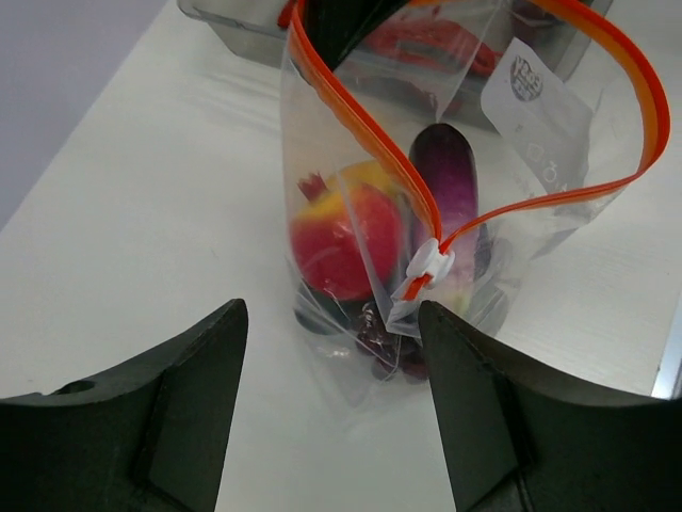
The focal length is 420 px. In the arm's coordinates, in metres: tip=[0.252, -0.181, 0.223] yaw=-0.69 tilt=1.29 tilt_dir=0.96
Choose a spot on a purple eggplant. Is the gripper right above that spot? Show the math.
Purple eggplant: pixel (448, 181)
Going straight down, the gripper lands at: (406, 386)
Error right in the picture ≈ 0.046 m
Error up in the picture ≈ 0.112 m
Picture right, in the arm's axes = (cos(yaw), sin(yaw)) = (cos(-0.69), sin(-0.69)) = (0.771, -0.637)
Picture up, in the arm's axes = (-sin(yaw), cos(yaw)) = (0.637, 0.771)
Move = error right × picture right + error up × picture up = 0.046 × (0.771, -0.637) + 0.112 × (0.637, 0.771) = (0.107, 0.057) m
New position = tip + move = (0.252, -0.181) + (0.107, 0.057) = (0.359, -0.124) m
Length of the move = √(0.107² + 0.057²) = 0.121 m
Lined up (within 0.02 m)? 0.121 ≥ 0.02, so no
